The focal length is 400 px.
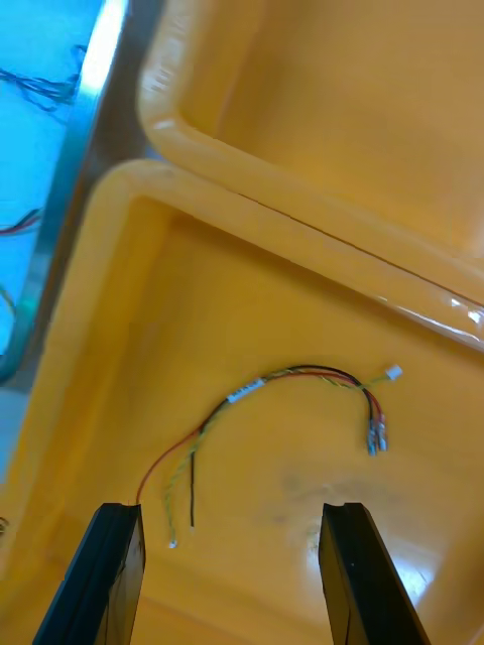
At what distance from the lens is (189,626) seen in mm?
287

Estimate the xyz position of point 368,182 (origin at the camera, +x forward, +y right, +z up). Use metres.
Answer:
(0.212, 0.072, 0.075)

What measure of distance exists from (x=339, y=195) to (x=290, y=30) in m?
0.084

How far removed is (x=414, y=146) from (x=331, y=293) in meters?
0.088

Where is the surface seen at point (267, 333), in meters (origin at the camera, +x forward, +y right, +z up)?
(0.236, 0.020, -0.006)

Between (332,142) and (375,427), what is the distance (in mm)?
165

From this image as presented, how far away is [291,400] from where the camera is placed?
0.803ft

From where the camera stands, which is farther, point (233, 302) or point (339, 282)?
point (233, 302)

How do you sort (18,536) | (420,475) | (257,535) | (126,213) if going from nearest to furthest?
(126,213) → (18,536) → (420,475) → (257,535)

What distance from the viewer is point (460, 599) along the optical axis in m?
0.271

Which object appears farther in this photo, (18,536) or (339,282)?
(18,536)

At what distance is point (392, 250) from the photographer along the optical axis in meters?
0.158

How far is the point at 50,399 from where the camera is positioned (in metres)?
0.186

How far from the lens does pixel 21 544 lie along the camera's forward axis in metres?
0.225

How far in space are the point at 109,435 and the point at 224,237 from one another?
5.88 inches

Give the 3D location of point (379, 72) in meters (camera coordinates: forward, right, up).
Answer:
(0.199, 0.074, 0.126)

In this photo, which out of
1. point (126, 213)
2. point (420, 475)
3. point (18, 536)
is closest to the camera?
point (126, 213)

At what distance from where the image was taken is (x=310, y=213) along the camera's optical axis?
15.8cm

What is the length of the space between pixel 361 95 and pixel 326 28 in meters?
0.036

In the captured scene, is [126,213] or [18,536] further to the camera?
[18,536]

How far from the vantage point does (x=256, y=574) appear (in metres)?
0.279

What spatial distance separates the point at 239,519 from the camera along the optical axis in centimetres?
26.9

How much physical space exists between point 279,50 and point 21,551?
31.3cm
